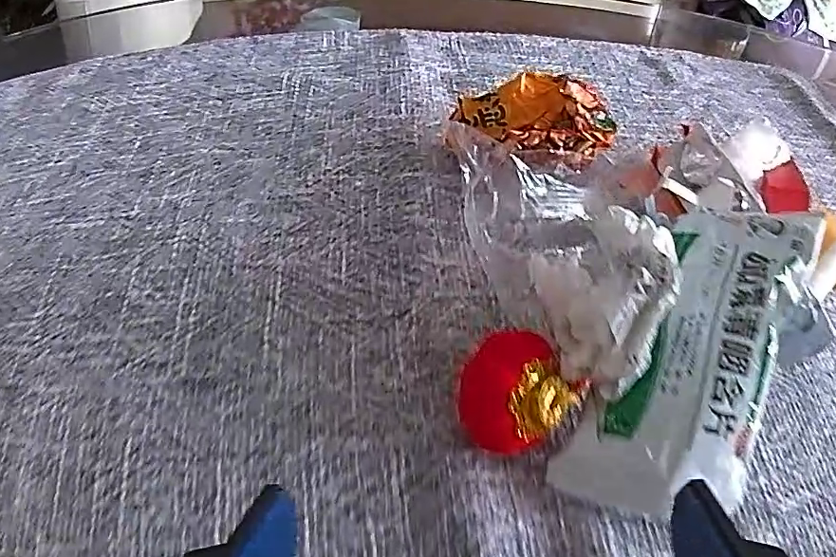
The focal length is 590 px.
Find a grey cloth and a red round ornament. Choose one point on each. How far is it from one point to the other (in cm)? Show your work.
Grey cloth: at (109, 316), depth ≈ 19.3 cm
Red round ornament: at (503, 392), depth ≈ 16.5 cm
Difference across the image ≈ 15.4 cm
Depth difference = 19.3 - 16.5 = 2.8 cm
Total distance = √(difference across the image² + depth difference²) = √(15.4² + 2.8²) = 15.7 cm
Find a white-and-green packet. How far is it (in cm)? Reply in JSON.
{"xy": [688, 363], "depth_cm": 17.3}
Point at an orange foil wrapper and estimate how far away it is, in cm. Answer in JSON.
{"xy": [531, 117], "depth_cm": 23.1}
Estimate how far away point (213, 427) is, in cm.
17.5
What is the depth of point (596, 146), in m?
0.238
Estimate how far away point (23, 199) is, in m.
0.224
